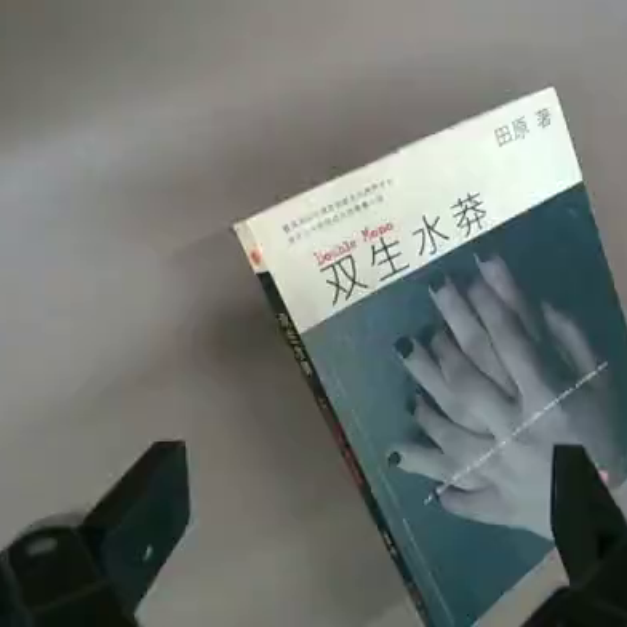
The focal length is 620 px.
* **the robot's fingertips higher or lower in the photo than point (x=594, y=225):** Lower.
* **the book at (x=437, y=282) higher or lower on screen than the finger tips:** Higher.
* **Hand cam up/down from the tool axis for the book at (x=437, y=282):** Up.
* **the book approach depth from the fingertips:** 12.7 cm.
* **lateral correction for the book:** Right by 2.0 cm.
